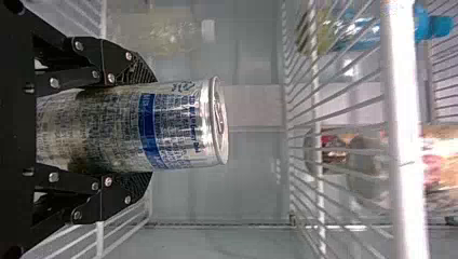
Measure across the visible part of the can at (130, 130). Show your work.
True size ≈ 4.9 cm
Opposite edges: (127, 87), (134, 171)
Size in the image = √((134 - 127)² + (171 - 87)²) = 84 px
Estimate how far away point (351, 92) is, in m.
0.461
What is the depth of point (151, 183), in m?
0.479
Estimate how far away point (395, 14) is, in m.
0.125
